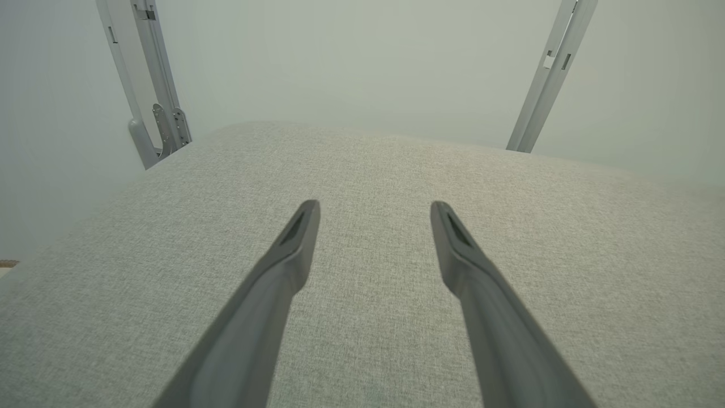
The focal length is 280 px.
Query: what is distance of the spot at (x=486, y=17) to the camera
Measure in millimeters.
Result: 598
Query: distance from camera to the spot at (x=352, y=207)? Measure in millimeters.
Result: 281
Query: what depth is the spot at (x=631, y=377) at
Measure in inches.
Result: 6.6
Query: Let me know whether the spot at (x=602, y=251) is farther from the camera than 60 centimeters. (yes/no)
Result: No.
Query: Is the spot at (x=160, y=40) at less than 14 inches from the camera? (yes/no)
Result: No.
